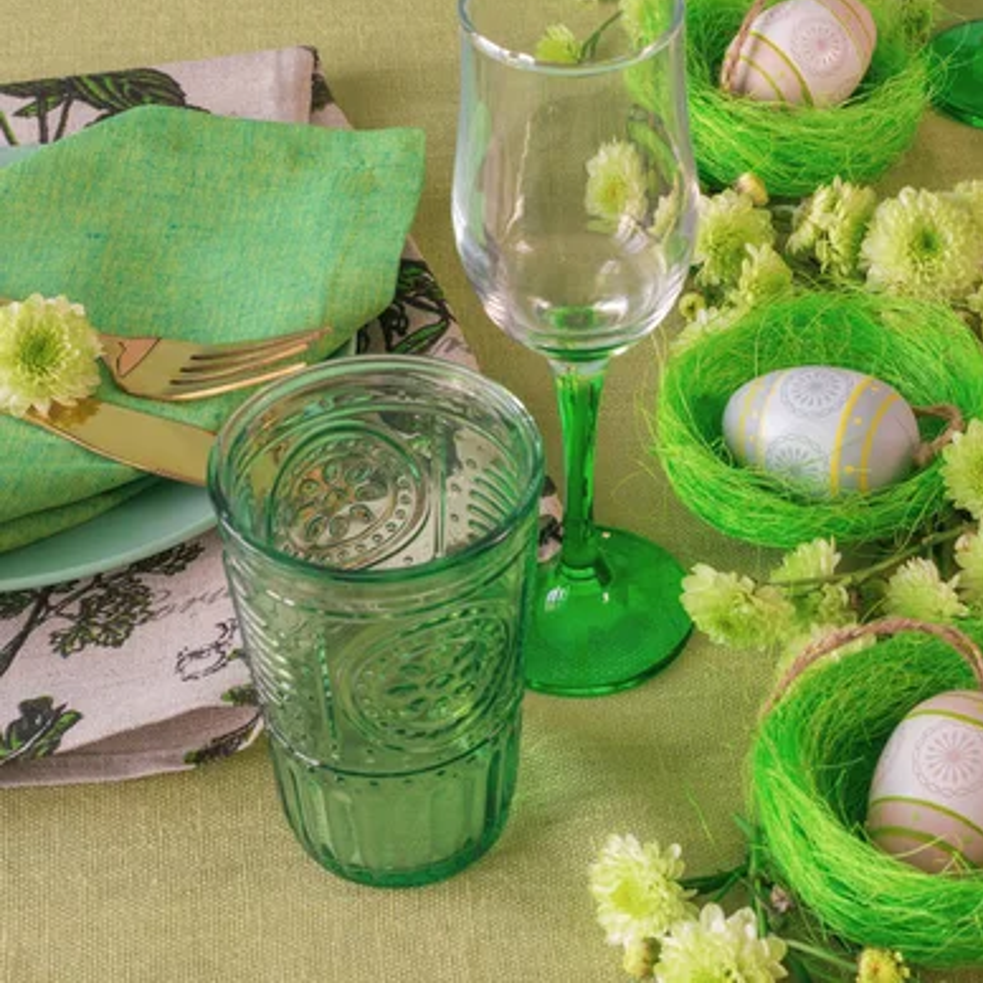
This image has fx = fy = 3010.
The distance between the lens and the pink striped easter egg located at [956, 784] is 874 mm.
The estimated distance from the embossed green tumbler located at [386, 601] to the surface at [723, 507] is 194 mm.
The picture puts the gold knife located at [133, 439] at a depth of 977 mm.
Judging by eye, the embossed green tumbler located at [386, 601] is 833 mm from the camera.
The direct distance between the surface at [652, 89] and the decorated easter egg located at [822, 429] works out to 152 mm.
